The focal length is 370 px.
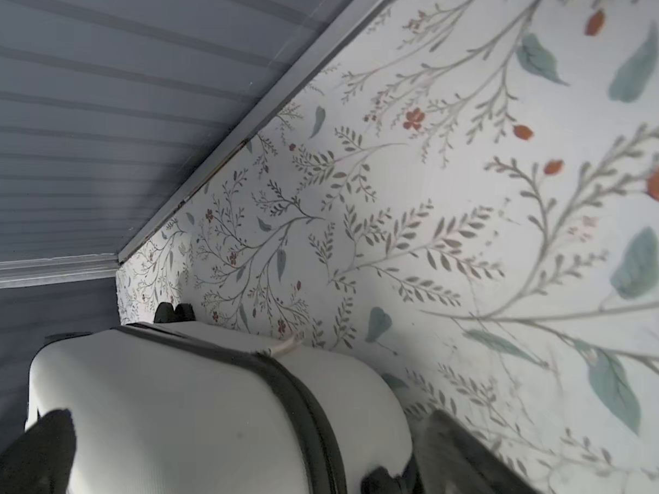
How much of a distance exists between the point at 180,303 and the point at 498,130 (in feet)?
1.560

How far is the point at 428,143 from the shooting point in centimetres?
26.1

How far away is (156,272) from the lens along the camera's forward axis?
0.616m

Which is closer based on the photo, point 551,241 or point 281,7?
point 551,241

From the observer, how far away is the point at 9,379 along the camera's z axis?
0.653 meters

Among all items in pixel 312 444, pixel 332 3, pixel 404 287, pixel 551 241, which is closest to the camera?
pixel 312 444

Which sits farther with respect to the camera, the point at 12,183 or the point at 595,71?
the point at 12,183

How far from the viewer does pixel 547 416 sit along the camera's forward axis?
232 mm

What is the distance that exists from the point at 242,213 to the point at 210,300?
137 millimetres

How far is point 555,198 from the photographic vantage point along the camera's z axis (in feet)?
0.718

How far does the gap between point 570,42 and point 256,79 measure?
0.871 ft

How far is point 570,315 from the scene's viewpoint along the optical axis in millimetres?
220

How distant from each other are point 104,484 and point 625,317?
25.5cm

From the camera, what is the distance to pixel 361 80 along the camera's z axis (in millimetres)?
291

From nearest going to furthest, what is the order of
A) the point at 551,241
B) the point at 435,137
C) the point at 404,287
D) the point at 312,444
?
the point at 312,444
the point at 551,241
the point at 435,137
the point at 404,287

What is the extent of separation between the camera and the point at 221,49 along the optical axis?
1.033 ft

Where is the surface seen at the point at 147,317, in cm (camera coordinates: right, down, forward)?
(-35.0, 12.7, 65.8)

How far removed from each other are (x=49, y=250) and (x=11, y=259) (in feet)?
0.287

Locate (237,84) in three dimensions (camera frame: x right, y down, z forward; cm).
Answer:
(-9.9, -16.3, 37.1)

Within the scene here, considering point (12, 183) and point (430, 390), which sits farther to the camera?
point (12, 183)

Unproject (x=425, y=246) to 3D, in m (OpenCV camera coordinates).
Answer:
(0.060, -0.002, 0.269)

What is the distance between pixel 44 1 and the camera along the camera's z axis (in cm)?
20.9

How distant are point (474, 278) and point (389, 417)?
98 millimetres
